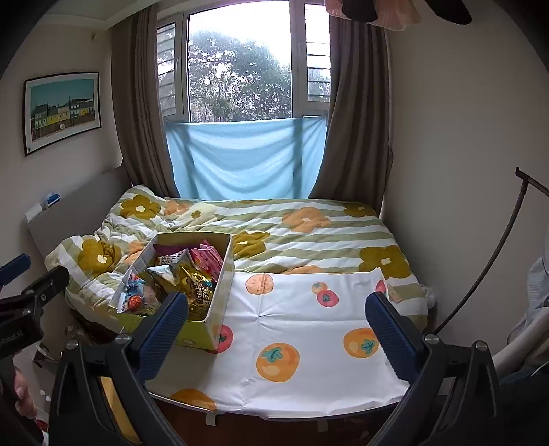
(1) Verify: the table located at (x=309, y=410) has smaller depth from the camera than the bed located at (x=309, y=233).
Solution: yes
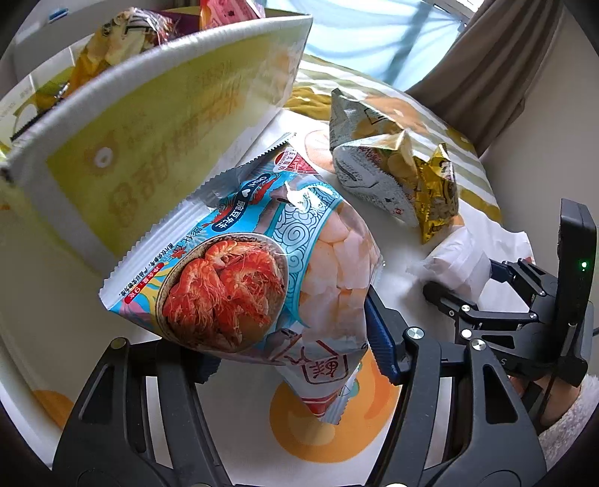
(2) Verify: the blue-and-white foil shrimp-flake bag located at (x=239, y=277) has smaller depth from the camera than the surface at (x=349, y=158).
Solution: yes
